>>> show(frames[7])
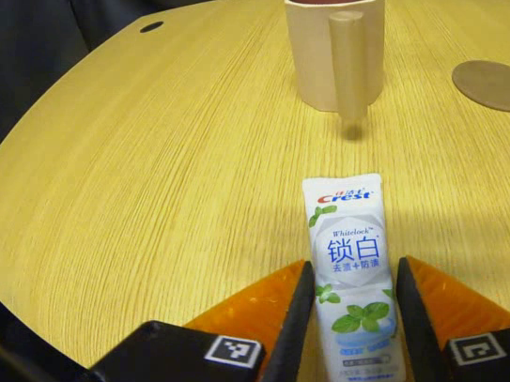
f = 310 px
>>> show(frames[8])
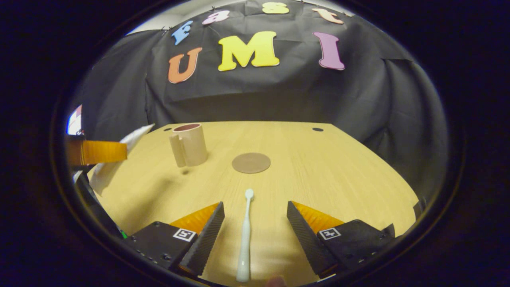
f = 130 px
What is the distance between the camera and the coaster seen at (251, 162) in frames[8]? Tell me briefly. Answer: Depth: 290 millimetres.
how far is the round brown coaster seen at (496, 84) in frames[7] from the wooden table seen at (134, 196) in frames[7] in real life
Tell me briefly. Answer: Close to 323 millimetres.
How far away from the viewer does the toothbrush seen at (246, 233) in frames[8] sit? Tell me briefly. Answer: Maybe 123 millimetres.
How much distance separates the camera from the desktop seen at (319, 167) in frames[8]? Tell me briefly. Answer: Around 260 millimetres.
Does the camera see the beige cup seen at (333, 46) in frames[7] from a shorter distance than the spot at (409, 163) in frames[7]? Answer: yes
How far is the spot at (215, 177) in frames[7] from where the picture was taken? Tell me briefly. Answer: 212 millimetres.
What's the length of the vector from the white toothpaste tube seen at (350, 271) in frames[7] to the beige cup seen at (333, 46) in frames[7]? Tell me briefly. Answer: The distance is about 135 millimetres.
